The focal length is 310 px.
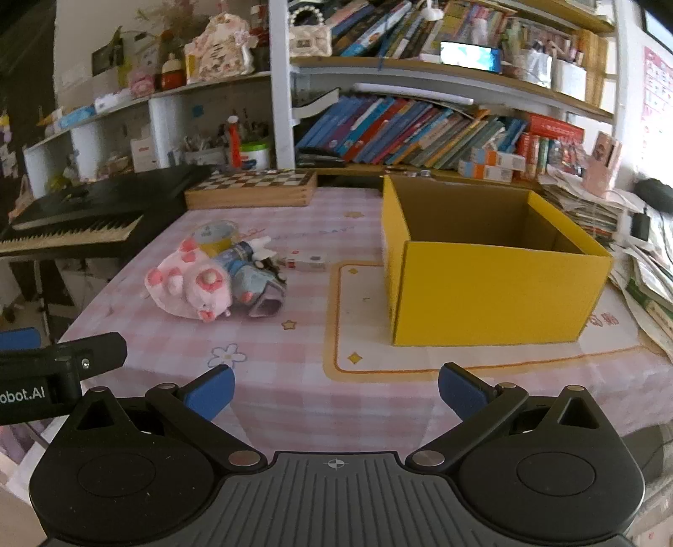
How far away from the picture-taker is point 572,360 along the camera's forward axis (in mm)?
277

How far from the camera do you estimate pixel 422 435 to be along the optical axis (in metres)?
0.293

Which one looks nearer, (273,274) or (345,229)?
(273,274)

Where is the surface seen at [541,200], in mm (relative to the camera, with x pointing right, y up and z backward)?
(296, 133, -374)

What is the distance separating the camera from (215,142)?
2.832ft

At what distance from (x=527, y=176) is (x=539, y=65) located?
12.90 inches

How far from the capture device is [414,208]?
43.3 centimetres

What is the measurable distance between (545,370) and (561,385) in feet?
0.083

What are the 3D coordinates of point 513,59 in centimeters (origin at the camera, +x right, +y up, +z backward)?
(43.1, 56.8, -52.2)

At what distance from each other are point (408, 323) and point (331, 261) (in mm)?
188

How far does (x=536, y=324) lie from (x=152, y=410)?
336mm

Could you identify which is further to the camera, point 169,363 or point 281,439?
point 281,439

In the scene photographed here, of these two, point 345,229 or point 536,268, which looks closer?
point 536,268

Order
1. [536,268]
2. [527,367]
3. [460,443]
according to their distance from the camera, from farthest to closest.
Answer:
[527,367], [536,268], [460,443]

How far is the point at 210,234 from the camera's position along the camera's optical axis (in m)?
0.483

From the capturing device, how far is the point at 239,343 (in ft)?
1.030

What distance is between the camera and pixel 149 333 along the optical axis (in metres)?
0.323

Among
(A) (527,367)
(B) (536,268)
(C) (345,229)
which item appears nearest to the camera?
(B) (536,268)

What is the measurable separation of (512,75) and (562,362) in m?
0.691

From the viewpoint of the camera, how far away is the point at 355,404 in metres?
0.270

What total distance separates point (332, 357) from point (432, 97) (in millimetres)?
704

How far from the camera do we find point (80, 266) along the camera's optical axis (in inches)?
40.28

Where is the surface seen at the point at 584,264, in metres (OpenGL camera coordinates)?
(0.242, 0.026, -0.238)
